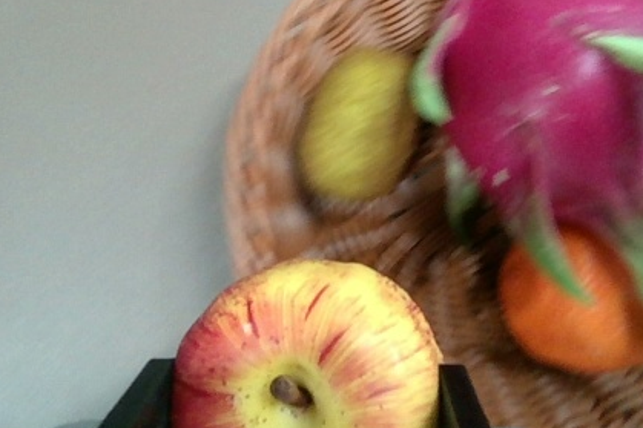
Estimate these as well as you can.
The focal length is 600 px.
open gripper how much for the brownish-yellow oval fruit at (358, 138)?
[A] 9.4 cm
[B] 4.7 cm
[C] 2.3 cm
[B] 4.7 cm

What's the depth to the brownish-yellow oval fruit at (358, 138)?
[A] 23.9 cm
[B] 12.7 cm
[A] 23.9 cm

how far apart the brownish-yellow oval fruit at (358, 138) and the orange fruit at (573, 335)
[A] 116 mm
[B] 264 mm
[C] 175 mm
[A] 116 mm

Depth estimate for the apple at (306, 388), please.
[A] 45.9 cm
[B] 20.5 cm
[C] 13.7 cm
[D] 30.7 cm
[C] 13.7 cm

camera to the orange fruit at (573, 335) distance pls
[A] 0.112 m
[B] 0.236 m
[B] 0.236 m

